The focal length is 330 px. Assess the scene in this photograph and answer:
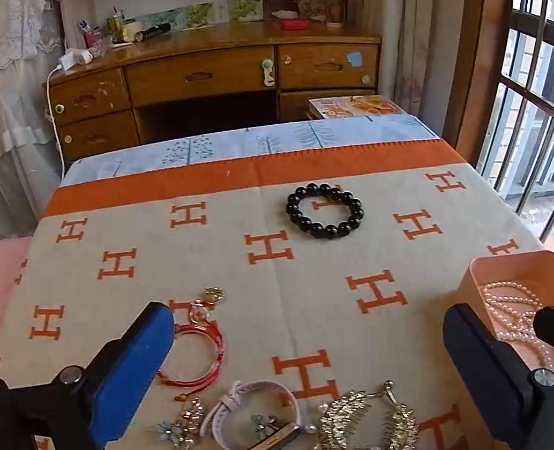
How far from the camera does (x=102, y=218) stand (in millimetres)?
402

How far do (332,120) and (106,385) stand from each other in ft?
1.868

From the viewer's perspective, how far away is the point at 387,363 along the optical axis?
0.793 ft

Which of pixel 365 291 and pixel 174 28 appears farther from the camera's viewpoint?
pixel 174 28

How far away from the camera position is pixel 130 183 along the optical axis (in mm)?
458

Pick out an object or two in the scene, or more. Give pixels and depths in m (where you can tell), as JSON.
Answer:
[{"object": "wooden desk", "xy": [210, 75], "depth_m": 0.953}, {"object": "red cord bracelet", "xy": [200, 353]}, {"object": "pale-strapped watch", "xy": [253, 418], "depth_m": 0.218}, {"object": "black bead bracelet", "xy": [326, 210]}, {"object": "orange-and-beige H-patterned blanket", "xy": [317, 279], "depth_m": 0.313}, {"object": "gold hair comb", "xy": [371, 428], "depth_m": 0.203}]

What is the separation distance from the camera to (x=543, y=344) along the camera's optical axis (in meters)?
0.218

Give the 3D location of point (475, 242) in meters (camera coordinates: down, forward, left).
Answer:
(0.022, 0.328, -0.226)

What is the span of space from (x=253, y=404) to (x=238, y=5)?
59.32 inches

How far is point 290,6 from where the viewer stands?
4.058ft

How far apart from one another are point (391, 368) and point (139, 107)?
1.079 metres

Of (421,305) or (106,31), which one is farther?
(106,31)

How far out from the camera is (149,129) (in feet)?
3.567

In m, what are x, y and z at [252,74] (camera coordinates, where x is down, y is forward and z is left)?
(-0.472, 0.961, 0.085)

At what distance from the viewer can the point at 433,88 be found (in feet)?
3.006

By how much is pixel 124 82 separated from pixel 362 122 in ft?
2.631

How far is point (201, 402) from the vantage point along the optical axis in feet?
0.751

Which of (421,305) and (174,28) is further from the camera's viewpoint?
(174,28)
